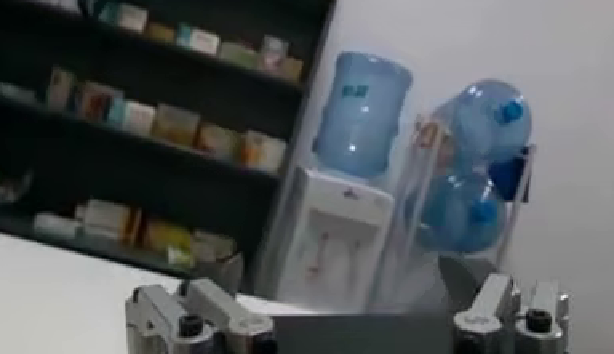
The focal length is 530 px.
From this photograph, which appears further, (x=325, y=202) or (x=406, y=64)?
(x=406, y=64)

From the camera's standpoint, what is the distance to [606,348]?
222.9cm

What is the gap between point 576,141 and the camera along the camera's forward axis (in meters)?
2.096

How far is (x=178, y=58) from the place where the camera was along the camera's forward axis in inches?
73.89

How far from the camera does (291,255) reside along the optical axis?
163.7cm

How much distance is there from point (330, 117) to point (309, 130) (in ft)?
0.750

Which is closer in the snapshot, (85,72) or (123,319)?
(123,319)

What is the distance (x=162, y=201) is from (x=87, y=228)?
0.273 meters

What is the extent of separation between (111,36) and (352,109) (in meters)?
0.842

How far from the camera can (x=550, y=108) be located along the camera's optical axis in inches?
81.28

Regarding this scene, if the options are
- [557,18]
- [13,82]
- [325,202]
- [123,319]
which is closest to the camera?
[123,319]

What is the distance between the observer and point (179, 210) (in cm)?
193.3

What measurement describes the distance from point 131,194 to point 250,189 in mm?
421

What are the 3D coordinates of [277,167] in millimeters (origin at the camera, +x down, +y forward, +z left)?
(-33, 1709, 95)

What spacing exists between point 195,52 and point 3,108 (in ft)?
2.323

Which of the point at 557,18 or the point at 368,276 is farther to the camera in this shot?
the point at 557,18

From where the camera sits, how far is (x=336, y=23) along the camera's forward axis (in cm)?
193.4

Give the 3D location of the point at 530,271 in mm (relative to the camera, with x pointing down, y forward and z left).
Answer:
(381, 2144, -907)

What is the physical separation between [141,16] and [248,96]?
458 mm

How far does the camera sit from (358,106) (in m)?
1.686

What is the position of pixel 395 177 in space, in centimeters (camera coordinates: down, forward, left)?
(-0.2, 200.8, -33.8)

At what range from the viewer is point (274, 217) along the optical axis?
6.093 ft

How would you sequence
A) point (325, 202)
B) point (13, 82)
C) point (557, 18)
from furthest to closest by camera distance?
point (557, 18)
point (13, 82)
point (325, 202)
